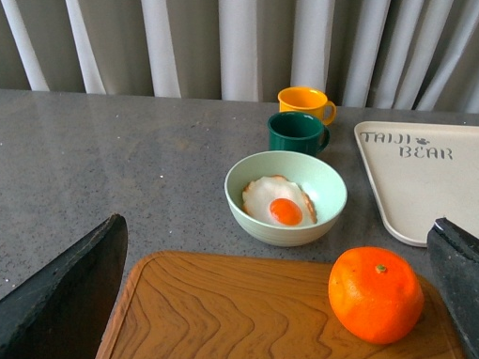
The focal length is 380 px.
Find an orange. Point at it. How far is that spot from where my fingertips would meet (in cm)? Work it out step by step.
Where the fingertips would meet: at (273, 227), depth ≈ 10.2 cm
Orange: at (375, 293), depth ≈ 27.4 cm
Ahead = object depth - fingertip depth = 27.4 - 10.2 = 17.2 cm
Right of the fingertips ≈ 9.0 cm
Down from the fingertips ≈ 8.5 cm
Total distance = sqrt(ahead^2 + right^2 + down^2) = sqrt(17.2^2 + 9.0^2 + 8.5^2) = 21.2 cm
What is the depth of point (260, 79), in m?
0.67
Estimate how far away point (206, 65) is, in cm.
69.8
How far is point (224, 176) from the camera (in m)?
0.50
